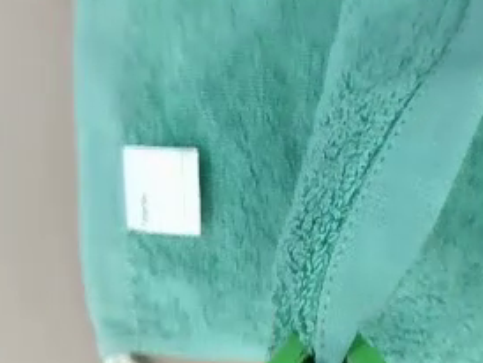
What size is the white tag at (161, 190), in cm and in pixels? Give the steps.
Actual size ≈ 3.4 cm
Opposite edges: (161, 147), (161, 233)
Size in pixels = 233 - 147 = 86 px
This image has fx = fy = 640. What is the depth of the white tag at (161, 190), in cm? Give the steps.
Depth = focal length · actual size / size in pixels = 640 · 3.4 / 86 = 25.3 cm
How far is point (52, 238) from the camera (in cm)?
24.1
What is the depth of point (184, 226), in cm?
24.1
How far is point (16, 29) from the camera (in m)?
0.221
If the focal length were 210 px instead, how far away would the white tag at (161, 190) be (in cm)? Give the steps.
Depth = focal length · actual size / size in pixels = 210 · 3.4 / 86 = 8.3 cm
